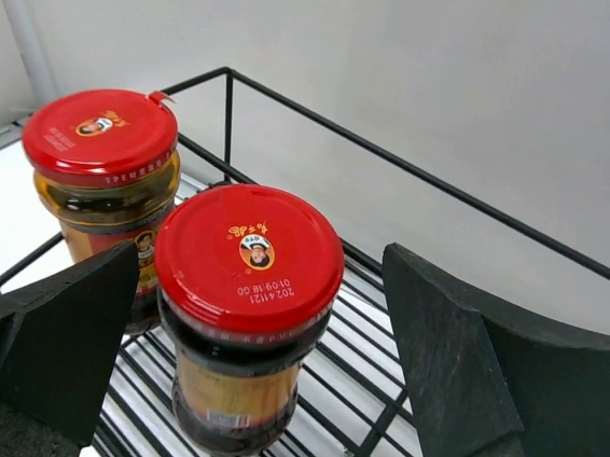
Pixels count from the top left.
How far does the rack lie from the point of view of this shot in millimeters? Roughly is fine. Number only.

369

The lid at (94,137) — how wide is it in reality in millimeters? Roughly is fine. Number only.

63

